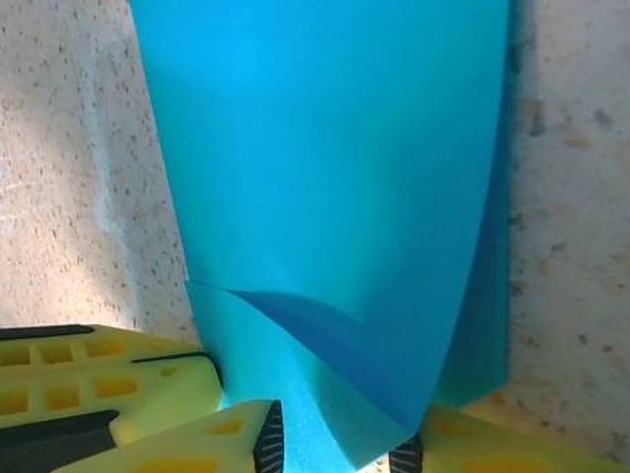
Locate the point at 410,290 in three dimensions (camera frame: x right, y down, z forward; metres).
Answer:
(0.017, 0.009, 0.090)

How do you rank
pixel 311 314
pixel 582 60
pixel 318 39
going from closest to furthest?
1. pixel 582 60
2. pixel 318 39
3. pixel 311 314

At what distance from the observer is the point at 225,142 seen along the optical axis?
120mm

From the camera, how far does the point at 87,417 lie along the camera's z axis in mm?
118

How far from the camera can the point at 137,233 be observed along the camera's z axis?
6.74 inches

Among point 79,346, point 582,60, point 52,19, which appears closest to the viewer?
point 582,60

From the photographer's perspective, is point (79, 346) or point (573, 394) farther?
point (79, 346)

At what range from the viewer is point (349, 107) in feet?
0.29

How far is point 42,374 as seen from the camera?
0.430ft

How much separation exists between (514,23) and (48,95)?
18.0cm

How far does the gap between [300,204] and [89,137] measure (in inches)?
4.20

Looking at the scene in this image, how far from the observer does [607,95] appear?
0.06 m

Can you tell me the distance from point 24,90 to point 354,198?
0.589ft

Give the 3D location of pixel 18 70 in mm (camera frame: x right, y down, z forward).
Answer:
(-119, -67, 211)

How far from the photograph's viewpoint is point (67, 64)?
175mm

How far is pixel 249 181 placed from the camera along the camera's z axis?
11.7cm

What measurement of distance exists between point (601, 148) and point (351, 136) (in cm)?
4.1

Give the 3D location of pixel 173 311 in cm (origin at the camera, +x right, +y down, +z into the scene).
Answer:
(-4.5, 2.4, 16.8)

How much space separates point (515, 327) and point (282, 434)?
0.04m

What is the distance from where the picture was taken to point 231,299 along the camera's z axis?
0.14 meters

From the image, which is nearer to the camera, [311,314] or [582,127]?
[582,127]

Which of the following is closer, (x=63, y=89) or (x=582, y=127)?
(x=582, y=127)

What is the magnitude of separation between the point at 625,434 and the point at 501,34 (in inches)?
2.25
